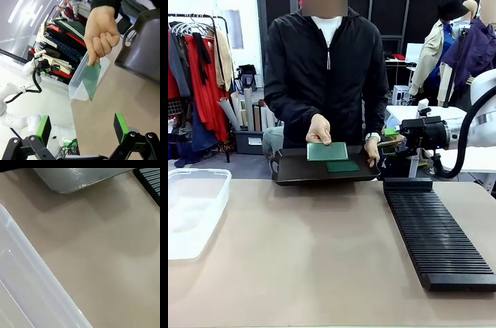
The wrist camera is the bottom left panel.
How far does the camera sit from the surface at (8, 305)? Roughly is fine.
About 15 in from the camera.
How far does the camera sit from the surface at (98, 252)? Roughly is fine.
About 21 in from the camera.
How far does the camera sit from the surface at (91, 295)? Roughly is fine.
About 18 in from the camera.
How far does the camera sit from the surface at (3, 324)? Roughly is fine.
About 14 in from the camera.
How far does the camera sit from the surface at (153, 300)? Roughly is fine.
About 21 in from the camera.
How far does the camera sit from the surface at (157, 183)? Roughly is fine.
About 32 in from the camera.
